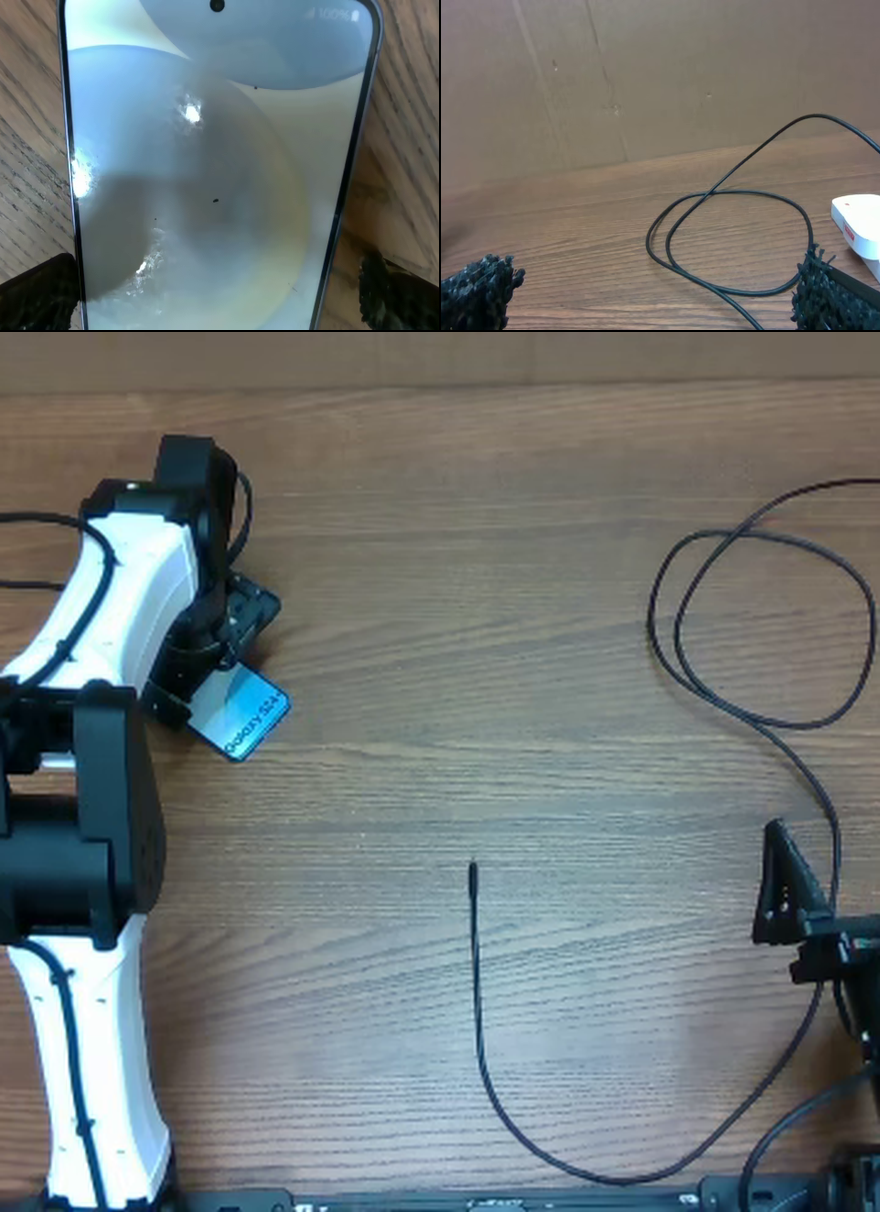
(1) In the wrist view, how should the gripper be shifted to sit in line with the phone @ column 215, row 157?
1. 0.002 metres to the left, 0.036 metres up
2. 0.002 metres to the left, 0.036 metres down
Solution: 1.
(2) If we only count the gripper's forward direction, how far is the phone @ column 215, row 157 from the fingertips? [m]
Solution: 0.009 metres
